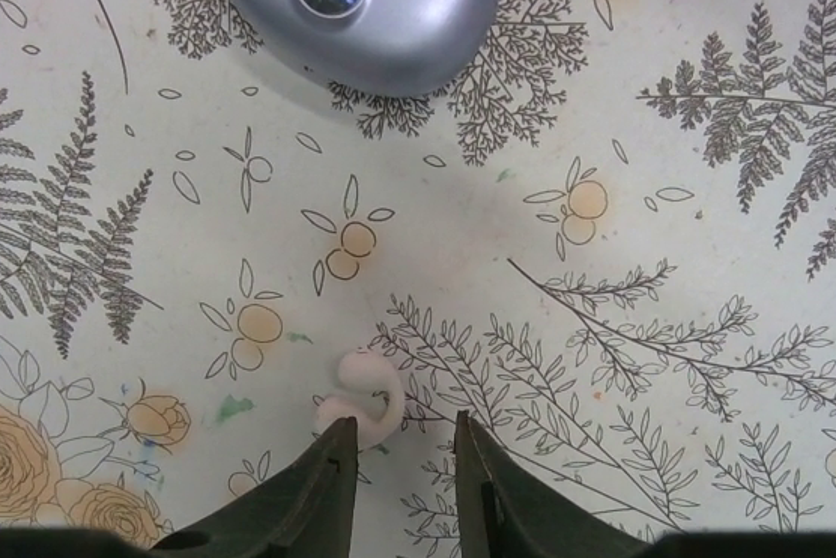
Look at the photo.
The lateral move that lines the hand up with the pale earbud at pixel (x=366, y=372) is 1.1 centimeters to the left.
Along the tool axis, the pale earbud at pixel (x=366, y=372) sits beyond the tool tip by 2.3 centimeters.
